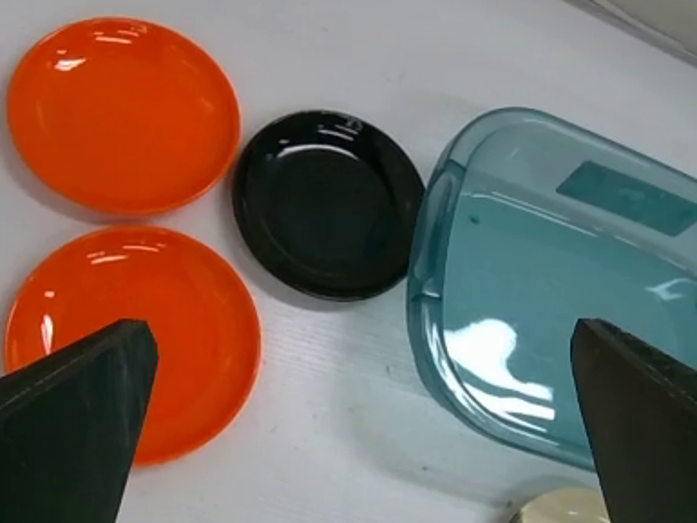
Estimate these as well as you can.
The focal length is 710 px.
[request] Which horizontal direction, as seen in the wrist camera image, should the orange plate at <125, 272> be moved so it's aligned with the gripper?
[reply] right
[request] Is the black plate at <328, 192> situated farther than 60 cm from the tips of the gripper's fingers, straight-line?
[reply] no
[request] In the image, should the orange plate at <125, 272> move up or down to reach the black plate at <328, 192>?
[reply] up
